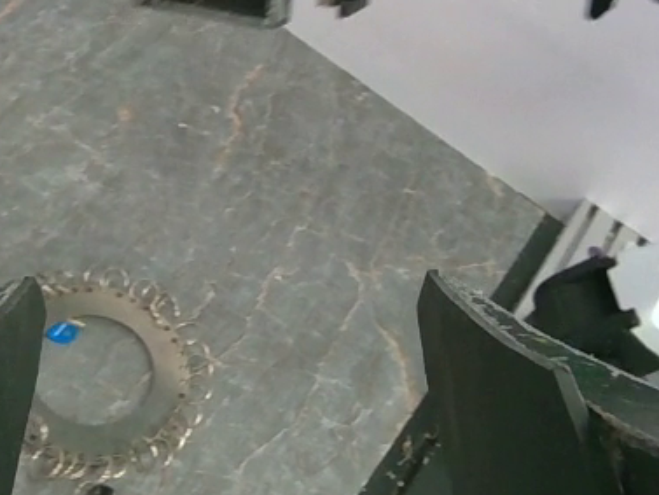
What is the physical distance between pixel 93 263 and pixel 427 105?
1.538 feet

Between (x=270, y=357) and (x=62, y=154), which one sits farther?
(x=62, y=154)

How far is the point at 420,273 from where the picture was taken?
71.2 centimetres

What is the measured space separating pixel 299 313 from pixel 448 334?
1.634 feet

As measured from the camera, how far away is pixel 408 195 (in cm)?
77.5

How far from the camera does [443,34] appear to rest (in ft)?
2.784

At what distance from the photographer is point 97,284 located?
57.0cm

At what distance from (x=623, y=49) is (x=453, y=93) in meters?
0.186

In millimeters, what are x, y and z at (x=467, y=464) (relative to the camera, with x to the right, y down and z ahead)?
(21, 34, 126)

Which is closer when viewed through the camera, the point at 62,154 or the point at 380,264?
the point at 62,154

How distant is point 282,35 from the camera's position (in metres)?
0.869

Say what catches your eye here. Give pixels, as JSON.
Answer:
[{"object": "blue key", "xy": [60, 333]}, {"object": "keyring", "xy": [165, 375]}]

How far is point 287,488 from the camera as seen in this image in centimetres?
53.2

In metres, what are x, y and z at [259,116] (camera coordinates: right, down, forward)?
(-0.074, -0.135, 0.765)

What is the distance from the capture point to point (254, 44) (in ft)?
2.751

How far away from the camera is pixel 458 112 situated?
2.913 ft

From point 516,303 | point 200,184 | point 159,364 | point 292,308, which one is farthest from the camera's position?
point 516,303

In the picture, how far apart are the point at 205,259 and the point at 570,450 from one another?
0.553m
